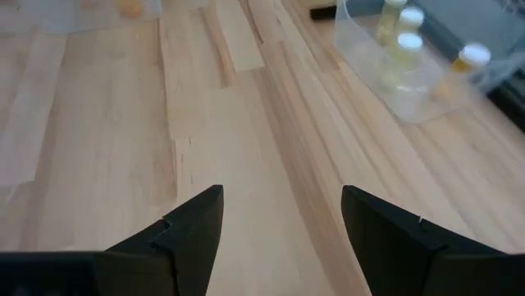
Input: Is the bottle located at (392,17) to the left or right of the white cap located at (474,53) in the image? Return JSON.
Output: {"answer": "left"}
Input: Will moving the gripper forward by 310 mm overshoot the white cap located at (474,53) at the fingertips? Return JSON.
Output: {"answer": true}
